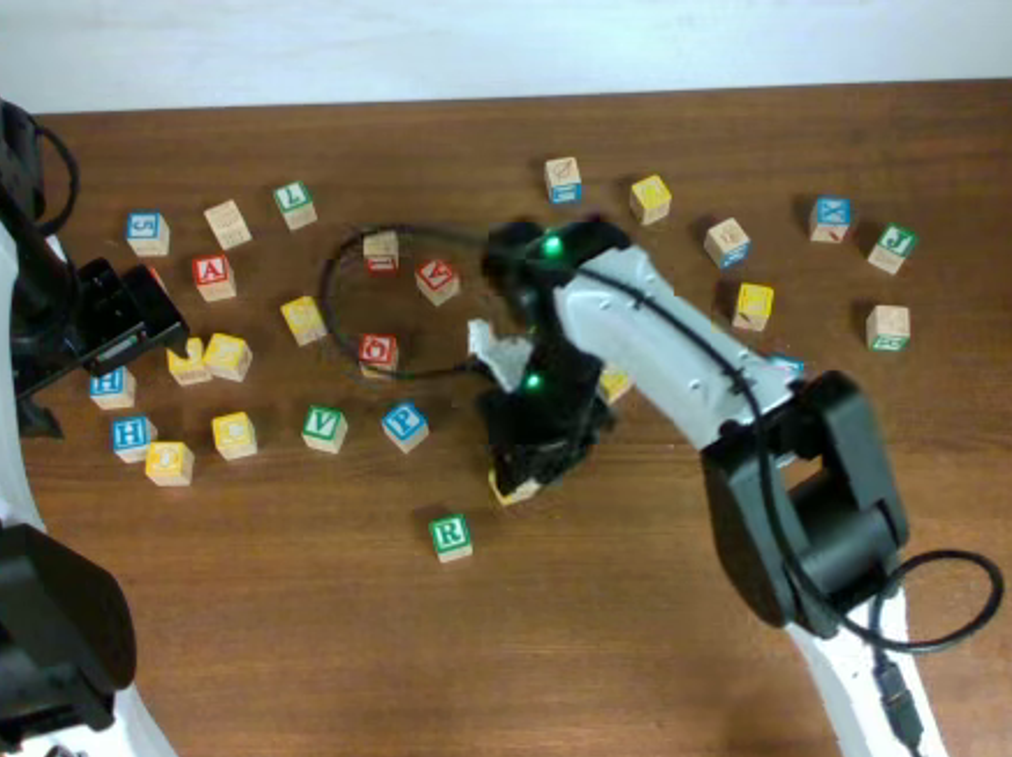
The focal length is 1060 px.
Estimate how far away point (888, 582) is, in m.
0.59
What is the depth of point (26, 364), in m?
0.69
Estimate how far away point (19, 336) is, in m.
0.65
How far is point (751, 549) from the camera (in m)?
0.57
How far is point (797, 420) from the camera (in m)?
0.58
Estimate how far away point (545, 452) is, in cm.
82.0
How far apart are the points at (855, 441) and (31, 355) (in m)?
0.51
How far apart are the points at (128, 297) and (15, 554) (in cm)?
29.5
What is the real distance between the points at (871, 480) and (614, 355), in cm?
18.3
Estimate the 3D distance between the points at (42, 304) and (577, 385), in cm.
36.7
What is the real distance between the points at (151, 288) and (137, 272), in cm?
2.5
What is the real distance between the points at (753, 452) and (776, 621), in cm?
11.1
